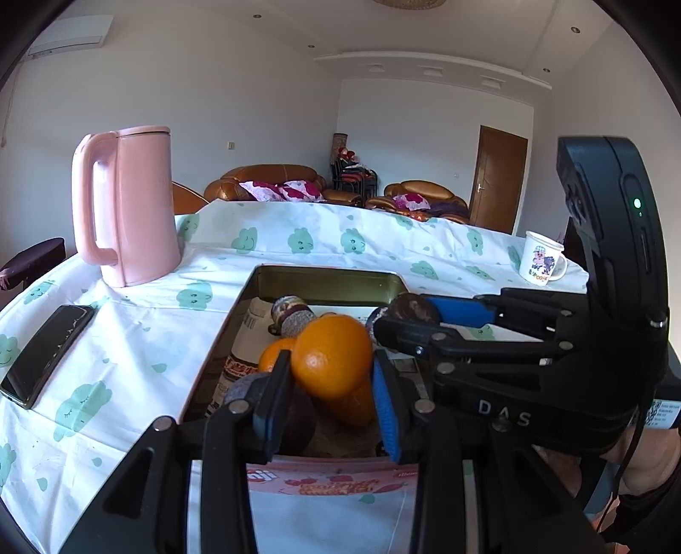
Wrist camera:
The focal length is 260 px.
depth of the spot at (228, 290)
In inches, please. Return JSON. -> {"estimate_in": 11.3}
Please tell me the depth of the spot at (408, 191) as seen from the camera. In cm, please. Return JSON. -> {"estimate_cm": 376.6}
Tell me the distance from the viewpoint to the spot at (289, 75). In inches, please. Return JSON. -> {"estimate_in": 107.4}
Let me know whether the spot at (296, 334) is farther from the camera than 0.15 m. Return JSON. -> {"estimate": true}
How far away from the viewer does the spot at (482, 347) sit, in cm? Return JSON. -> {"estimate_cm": 9.4}
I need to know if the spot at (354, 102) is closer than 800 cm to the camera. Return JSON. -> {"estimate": true}
